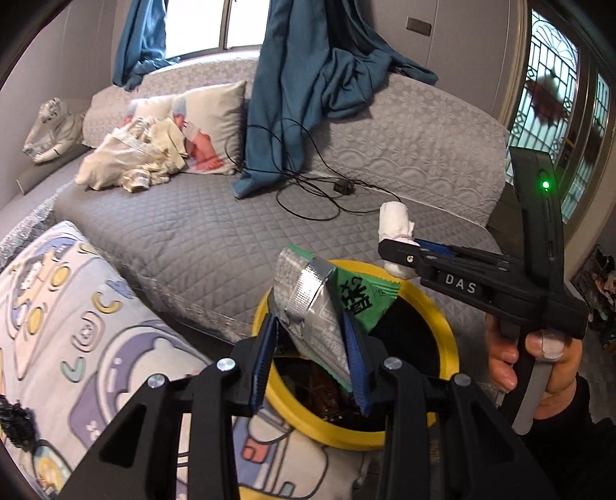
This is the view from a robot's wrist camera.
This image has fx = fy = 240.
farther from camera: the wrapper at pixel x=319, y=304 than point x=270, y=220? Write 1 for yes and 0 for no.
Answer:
0
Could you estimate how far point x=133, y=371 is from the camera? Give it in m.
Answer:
approx. 0.171 metres
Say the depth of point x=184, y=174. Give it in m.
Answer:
approx. 0.770 metres
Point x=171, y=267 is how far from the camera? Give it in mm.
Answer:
approx. 485 millimetres
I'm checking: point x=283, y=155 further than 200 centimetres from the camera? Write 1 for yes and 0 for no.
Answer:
0
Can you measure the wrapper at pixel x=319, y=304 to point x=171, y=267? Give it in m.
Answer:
approx. 0.496 metres
